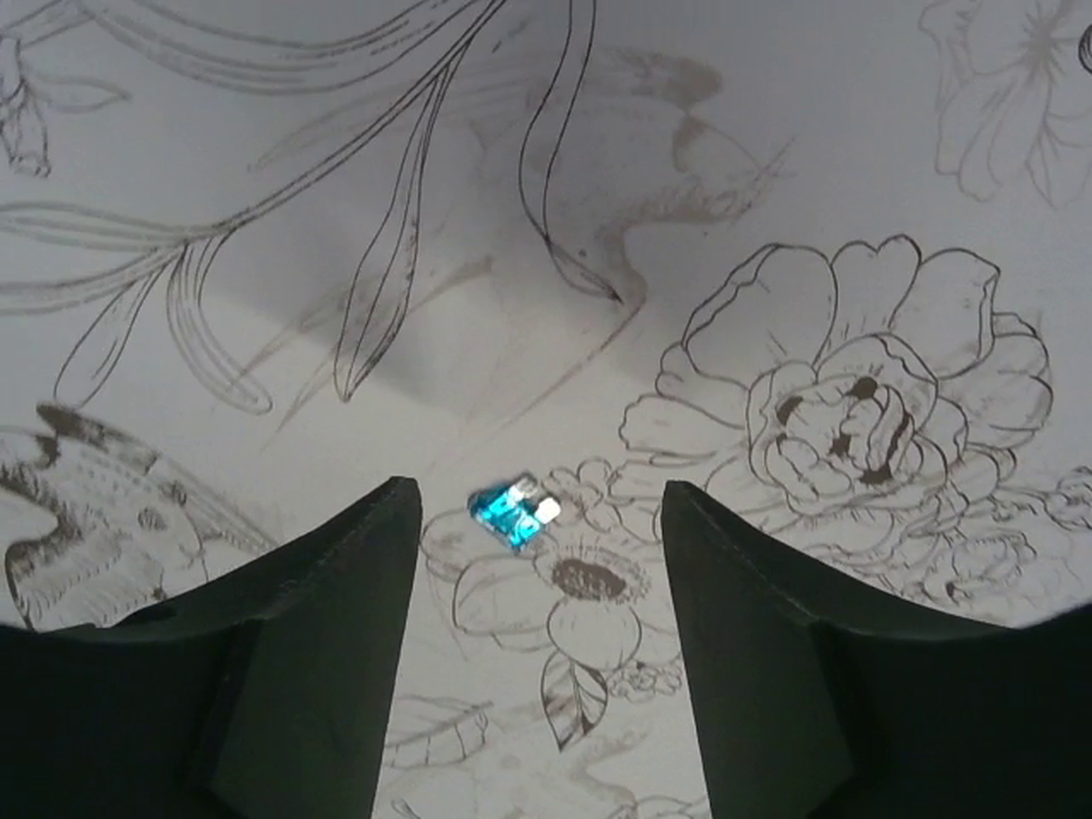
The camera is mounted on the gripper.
Input: how wide would u say the blue fuse at pixel (x=517, y=511) is
Reply in plain English.
Output: About 0.020 m, judging by the image.
Input: Compute the depth of the blue fuse at pixel (x=517, y=511) in camera coordinates. Reply in plain English.
Output: 0.185 m from the camera.
